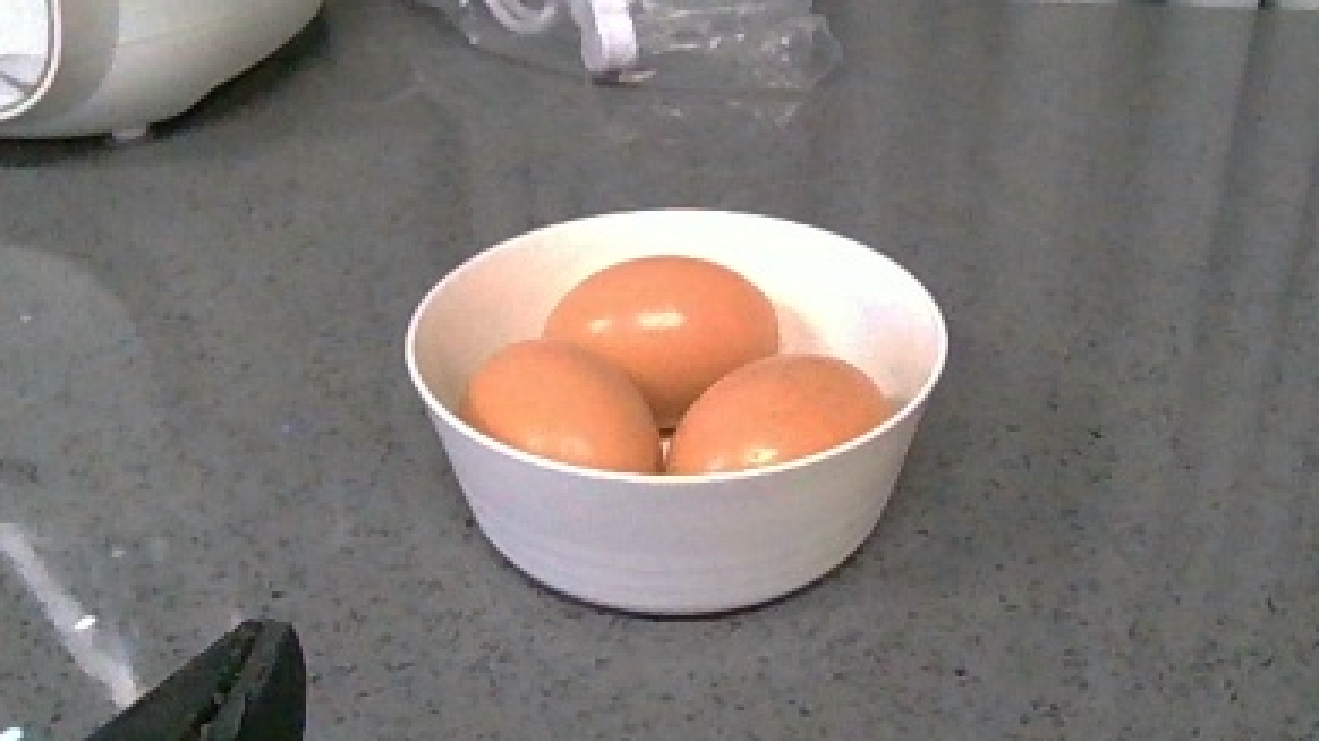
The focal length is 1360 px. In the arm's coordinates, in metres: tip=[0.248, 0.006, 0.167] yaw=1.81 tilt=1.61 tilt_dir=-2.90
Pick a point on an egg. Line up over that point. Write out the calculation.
Egg: pixel (790, 406)
Going straight down, the gripper lands: below the image
Gap right in the image ≈ 0.004 m
Gap up in the image ≈ 0.165 m
Image right, in the arm's axes = (cos(yaw), sin(yaw)) = (cos(1.81), sin(1.81)) = (-0.237, 0.972)
Image up, in the arm's axes = (-sin(yaw), cos(yaw)) = (-0.972, -0.237)
Move = gap right × image right + gap up × image up = 0.004 × (-0.237, 0.972) + 0.165 × (-0.972, -0.237) = (-0.161, -0.035) m
Target = tip + move = (0.248, 0.006) + (-0.161, -0.035) = (0.087, -0.029) m
Distance to move = √((-0.161)² + (-0.035)²) = 0.165 m
Lined up to begin with (within 0.02 m)? 0.165 ≥ 0.02, so no
